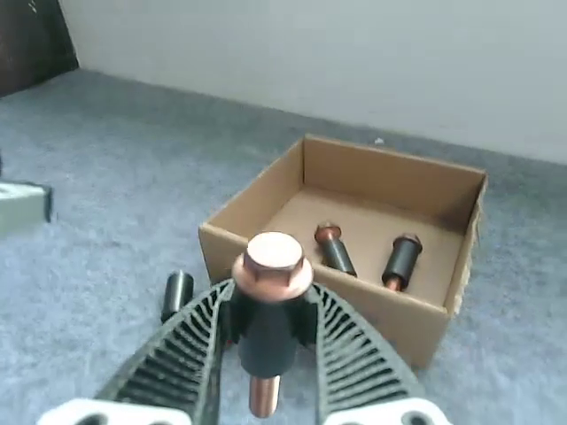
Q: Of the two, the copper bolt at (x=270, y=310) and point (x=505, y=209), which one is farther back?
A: It would be point (x=505, y=209).
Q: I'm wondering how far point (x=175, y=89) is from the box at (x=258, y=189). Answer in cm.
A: Best guess: 38 cm.
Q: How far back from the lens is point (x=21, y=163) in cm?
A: It's 43 cm away.
